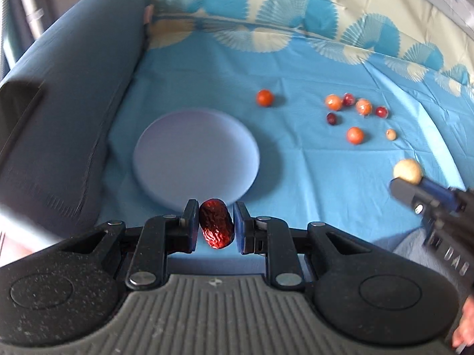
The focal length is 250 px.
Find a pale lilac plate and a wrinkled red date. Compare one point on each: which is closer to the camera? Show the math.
Pale lilac plate: pixel (196, 154), depth ~ 41.4 cm
Wrinkled red date: pixel (215, 227), depth ~ 12.9 cm
Compare the depths: 12.9 < 41.4
Closer to the camera: wrinkled red date
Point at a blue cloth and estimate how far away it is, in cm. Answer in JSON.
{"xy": [324, 190], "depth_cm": 39.5}
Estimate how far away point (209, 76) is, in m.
0.553
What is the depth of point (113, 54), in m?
0.436
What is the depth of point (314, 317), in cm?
4.4
